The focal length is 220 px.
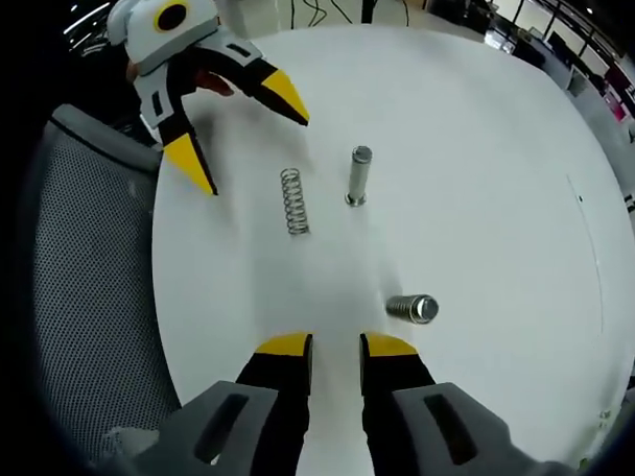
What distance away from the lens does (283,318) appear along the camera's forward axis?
0.151m

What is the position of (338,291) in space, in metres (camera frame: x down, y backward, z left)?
(0.038, -0.154, -0.015)

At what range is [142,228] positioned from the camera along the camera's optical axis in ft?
0.609

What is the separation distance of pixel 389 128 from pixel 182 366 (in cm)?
30.0

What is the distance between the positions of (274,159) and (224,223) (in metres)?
0.075

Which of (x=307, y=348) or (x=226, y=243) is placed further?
(x=226, y=243)

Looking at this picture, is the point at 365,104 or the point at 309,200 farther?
the point at 365,104

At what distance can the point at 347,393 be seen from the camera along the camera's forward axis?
0.130 meters

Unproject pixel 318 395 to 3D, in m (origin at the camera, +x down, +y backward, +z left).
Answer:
(0.114, -0.131, 0.001)

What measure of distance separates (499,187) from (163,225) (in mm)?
351

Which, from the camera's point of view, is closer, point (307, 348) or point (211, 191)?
point (307, 348)

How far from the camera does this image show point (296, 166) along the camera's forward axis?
7.46 inches

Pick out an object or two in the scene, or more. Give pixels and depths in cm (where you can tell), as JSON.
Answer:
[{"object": "loose spring", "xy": [295, 200], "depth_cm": 17.8}, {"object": "sprung pin", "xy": [414, 308], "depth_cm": 10.0}, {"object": "grey mesh chair", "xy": [79, 294]}, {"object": "bare pin", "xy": [358, 174], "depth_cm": 13.1}]

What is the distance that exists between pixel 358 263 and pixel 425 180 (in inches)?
3.90

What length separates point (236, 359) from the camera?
0.470 ft

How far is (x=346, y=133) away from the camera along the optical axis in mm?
199

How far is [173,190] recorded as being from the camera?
0.644 feet

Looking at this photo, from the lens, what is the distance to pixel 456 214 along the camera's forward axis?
165mm
